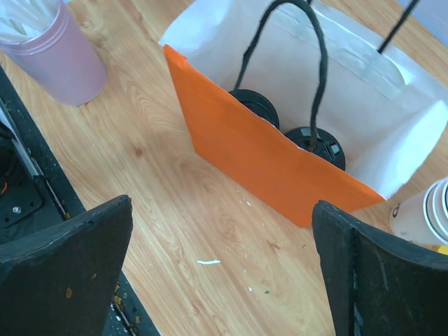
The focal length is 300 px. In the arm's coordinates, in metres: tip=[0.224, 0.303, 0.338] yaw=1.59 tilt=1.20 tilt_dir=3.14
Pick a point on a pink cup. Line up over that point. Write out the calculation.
Pink cup: pixel (58, 59)
Spot straight below the gripper: (222, 246)
Offset right in the image: about -0.230 m
Offset up in the image: about 0.243 m
Image right, in the arm's axes = (cos(yaw), sin(yaw)) = (cos(1.59), sin(1.59)) = (-0.019, 1.000)
Image up, in the arm's axes = (-sin(yaw), cos(yaw)) = (-1.000, -0.019)
Move = offset right * image right + offset up * image up = -0.230 * (-0.019, 1.000) + 0.243 * (-1.000, -0.019) = (-0.239, -0.235) m
Target = tip + move = (0.224, 0.303) + (-0.239, -0.235) = (-0.015, 0.068) m
Distance to move = sqrt((-0.239)^2 + (-0.235)^2) = 0.335 m
Lined up already (within 0.02 m)? 0.335 >= 0.02, so no
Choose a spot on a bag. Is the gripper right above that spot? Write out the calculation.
Bag: pixel (383, 113)
Spot straight below the gripper: (222, 246)
Offset right in the image: about 0.164 m
Offset up in the image: about 0.118 m
Image right, in the arm's axes = (cos(yaw), sin(yaw)) = (cos(1.59), sin(1.59)) = (-0.019, 1.000)
Image up, in the arm's axes = (-sin(yaw), cos(yaw)) = (-1.000, -0.019)
Move = offset right * image right + offset up * image up = 0.164 * (-0.019, 1.000) + 0.118 * (-1.000, -0.019) = (-0.121, 0.162) m
Target = tip + move = (0.224, 0.303) + (-0.121, 0.162) = (0.103, 0.465) m
Distance to move = sqrt((-0.121)^2 + 0.162^2) = 0.202 m
Lined up (within 0.02 m)? 0.202 >= 0.02, so no
